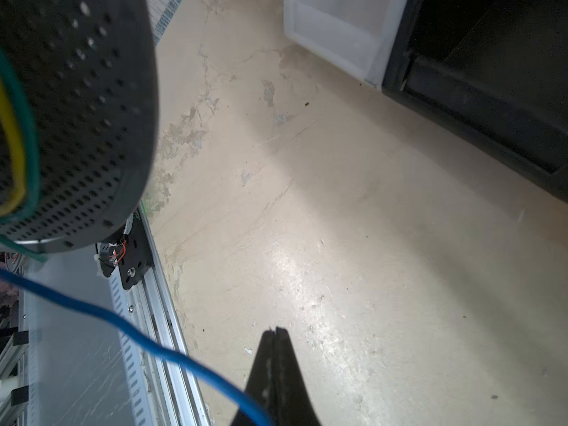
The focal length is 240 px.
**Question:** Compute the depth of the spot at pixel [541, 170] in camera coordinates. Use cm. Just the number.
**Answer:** 12.4

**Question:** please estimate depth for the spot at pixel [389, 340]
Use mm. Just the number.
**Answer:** 175

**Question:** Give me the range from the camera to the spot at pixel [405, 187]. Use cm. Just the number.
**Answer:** 18.4

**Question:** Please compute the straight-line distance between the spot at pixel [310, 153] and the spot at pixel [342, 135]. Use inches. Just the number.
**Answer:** 1.3

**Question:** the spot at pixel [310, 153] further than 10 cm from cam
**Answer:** yep

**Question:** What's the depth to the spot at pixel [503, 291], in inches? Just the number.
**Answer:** 5.8

